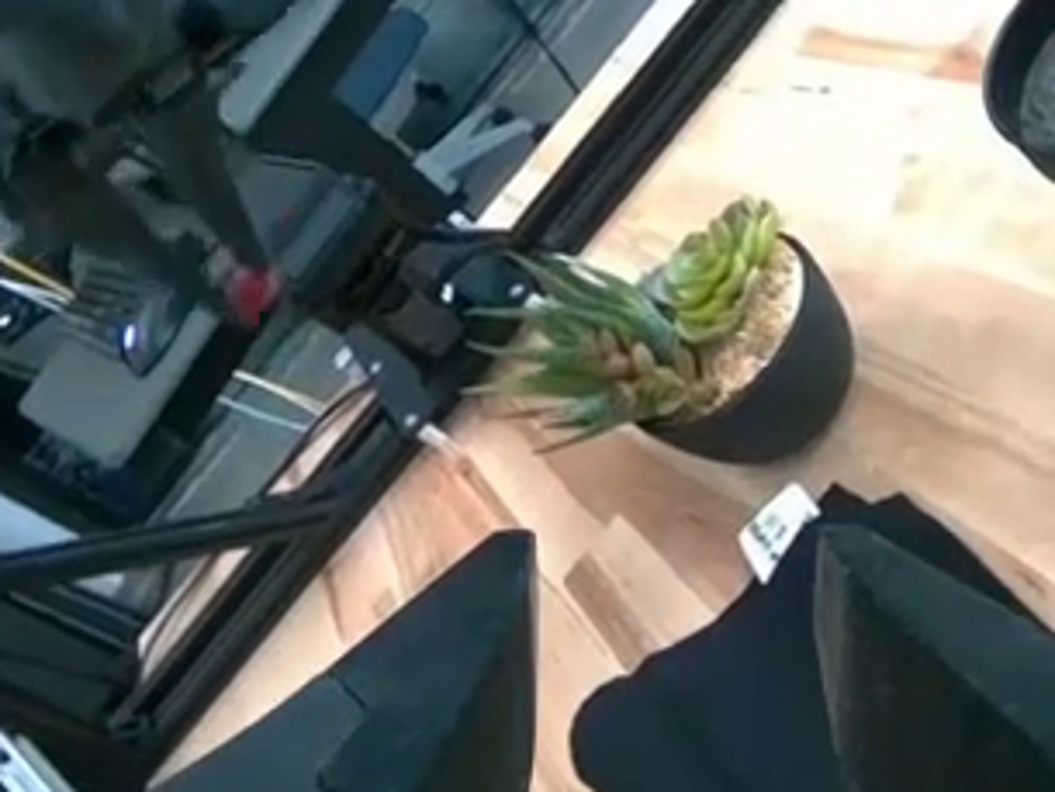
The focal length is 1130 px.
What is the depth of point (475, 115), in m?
3.573
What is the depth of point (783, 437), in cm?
46.1
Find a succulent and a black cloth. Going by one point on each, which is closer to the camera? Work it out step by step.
Succulent: pixel (728, 247), depth ≈ 45.8 cm
Black cloth: pixel (696, 731), depth ≈ 39.9 cm
Compare the depths: 39.9 < 45.8
Answer: black cloth
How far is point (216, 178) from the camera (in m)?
0.451
